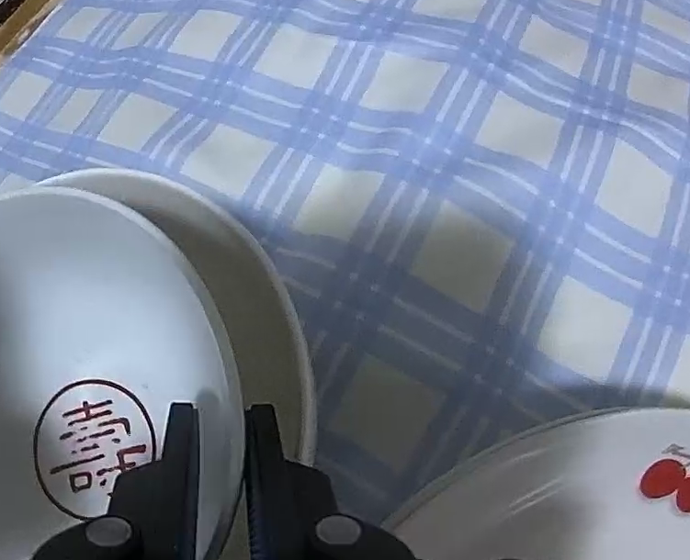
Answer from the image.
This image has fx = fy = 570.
How far does the surface at column 563, row 156 lie from the point of view of this shot in centimeters? Roughly is fine.
20 cm
I'd like the distance from the camera to the surface at column 84, row 272. Report lengths in centimeters. Roughly is fine.
14 cm
Who is nearer to the camera, the surface at column 428, row 442 or the surface at column 549, row 443?
The surface at column 549, row 443
Give me the range from the camera to the surface at column 543, row 466. Report lengths in centimeters. Roughly is fine.
14 cm
What's the distance from my viewpoint to the surface at column 197, row 183 in centimeters? Roughly is fine.
21 cm
Distance between the surface at column 489, row 375 and the surface at column 549, row 443 please
Report lengths in centimeters. Roughly is fine.
4 cm
How far does the camera sit from the surface at column 489, row 375 in centimeters? Roughly is fine.
18 cm
